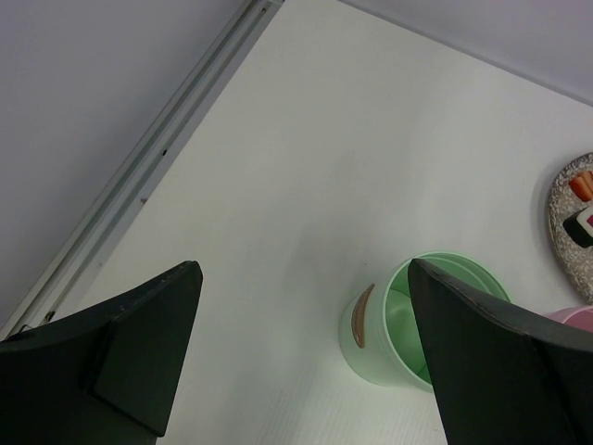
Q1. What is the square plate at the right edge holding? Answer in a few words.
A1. The plate is round, not square; it holds small food-like items.

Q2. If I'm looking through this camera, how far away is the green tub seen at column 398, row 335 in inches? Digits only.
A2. 15.4

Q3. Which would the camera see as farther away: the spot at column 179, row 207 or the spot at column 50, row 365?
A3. spot at column 179, row 207

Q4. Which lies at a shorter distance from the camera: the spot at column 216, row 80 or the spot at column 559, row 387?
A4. spot at column 559, row 387

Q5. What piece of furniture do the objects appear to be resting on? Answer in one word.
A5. Table

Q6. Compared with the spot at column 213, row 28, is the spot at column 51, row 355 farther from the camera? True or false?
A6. False.

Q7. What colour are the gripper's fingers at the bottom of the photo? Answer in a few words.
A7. Black or dark grey

